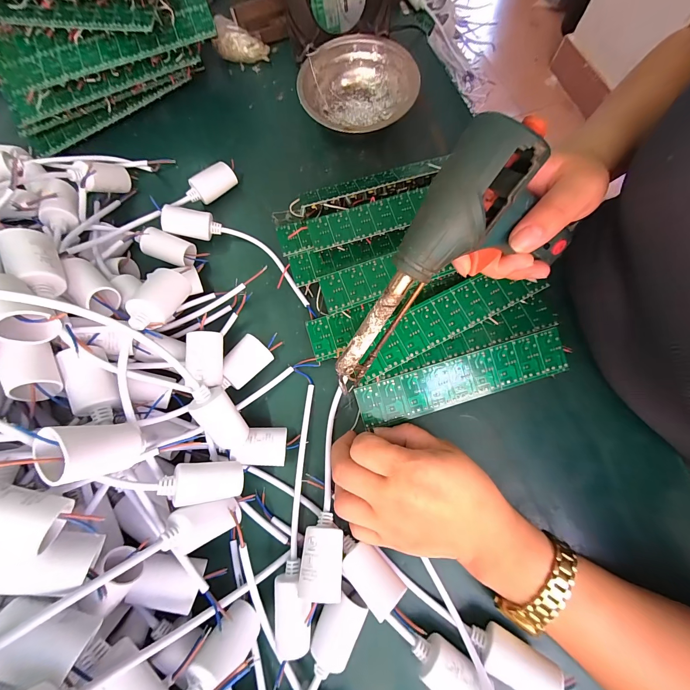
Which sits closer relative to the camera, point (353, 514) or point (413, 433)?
point (353, 514)

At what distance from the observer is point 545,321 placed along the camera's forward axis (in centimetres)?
27.3

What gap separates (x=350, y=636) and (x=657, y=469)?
0.28m

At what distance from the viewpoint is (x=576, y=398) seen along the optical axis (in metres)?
0.27

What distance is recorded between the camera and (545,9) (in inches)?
56.12

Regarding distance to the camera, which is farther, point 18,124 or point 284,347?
point 18,124

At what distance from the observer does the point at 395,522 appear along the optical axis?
0.21 meters

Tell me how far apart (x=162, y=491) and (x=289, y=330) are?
163mm

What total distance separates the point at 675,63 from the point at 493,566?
0.39 metres

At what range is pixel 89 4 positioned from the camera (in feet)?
1.01

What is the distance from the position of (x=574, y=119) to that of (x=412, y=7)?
3.406 feet

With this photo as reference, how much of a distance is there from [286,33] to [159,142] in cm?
22.6

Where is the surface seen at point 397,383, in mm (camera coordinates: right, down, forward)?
(45, 33, 264)

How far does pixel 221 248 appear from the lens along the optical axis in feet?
1.09

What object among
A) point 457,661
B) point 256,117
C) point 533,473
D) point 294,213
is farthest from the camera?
point 256,117

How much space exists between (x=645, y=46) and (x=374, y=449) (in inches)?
76.27

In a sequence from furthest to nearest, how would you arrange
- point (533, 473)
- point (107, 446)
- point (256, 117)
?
point (256, 117)
point (533, 473)
point (107, 446)

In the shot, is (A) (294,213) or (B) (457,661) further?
(A) (294,213)

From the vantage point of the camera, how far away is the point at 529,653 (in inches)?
8.14

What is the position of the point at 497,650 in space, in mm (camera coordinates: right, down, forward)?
(103, 208, 208)

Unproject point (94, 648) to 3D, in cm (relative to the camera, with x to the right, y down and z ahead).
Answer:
(-13.9, 16.9, 17.0)

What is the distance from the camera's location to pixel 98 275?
247 millimetres

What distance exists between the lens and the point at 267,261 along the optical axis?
323mm
